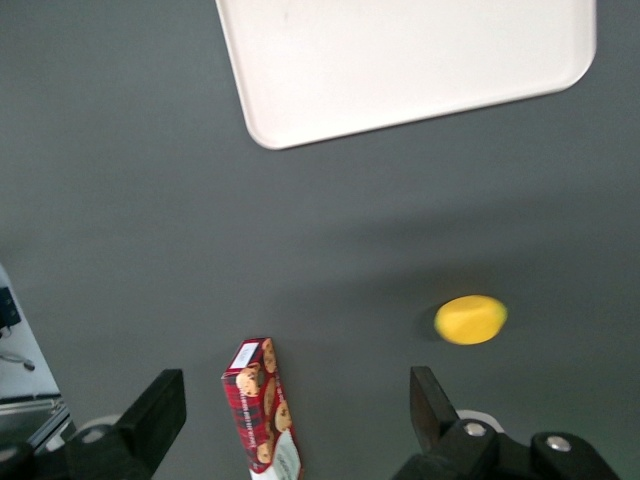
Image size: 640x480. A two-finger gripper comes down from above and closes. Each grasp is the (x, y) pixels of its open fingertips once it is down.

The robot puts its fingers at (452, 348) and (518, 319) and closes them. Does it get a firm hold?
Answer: No

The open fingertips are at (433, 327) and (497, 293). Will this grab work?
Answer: Yes

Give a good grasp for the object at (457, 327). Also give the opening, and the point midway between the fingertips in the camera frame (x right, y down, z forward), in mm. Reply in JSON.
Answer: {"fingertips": [[432, 324], [500, 297]], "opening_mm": 90, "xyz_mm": [182, 84, 493]}

